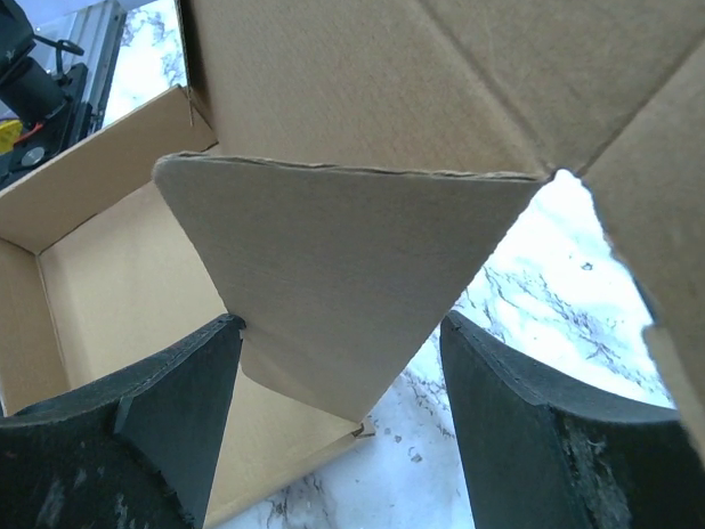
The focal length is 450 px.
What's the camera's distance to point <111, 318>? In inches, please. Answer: 12.9 in
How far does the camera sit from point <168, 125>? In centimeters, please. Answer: 33.6 cm
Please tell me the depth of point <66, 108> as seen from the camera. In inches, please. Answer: 22.1 in
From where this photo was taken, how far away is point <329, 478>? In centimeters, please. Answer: 26.7 cm
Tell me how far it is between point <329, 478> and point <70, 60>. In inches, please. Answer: 27.3 in
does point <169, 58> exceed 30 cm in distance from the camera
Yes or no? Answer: yes
